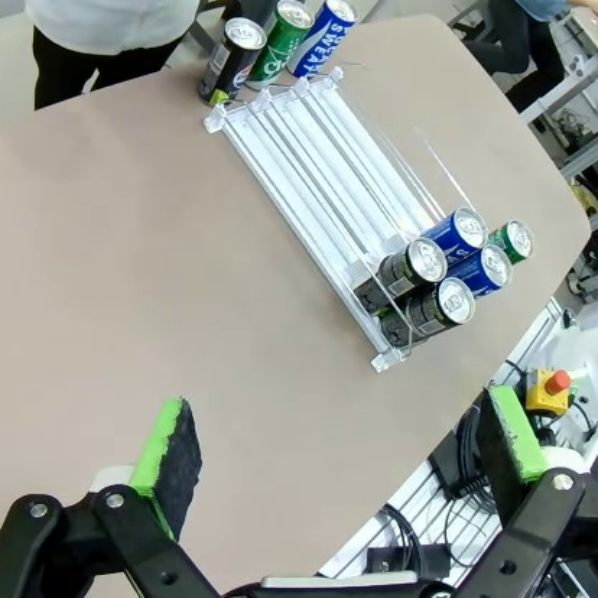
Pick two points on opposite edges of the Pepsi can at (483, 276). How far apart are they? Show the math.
Physical size ≈ 4.7 cm
Edges: (471, 256), (492, 291)
Size in pixels = √((492 - 471)² + (291 - 256)²) = 41 px
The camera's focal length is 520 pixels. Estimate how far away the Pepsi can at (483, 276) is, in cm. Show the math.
Distance = focal length · physical size / size in pixels = 520 · 4.7 / 41 = 59.6 cm
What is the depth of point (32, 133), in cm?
52.7
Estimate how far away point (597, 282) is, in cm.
236.1
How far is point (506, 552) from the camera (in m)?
0.079
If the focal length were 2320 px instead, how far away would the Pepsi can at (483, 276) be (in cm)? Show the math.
Distance = focal length · physical size / size in pixels = 2320 · 4.7 / 41 = 266.0 cm
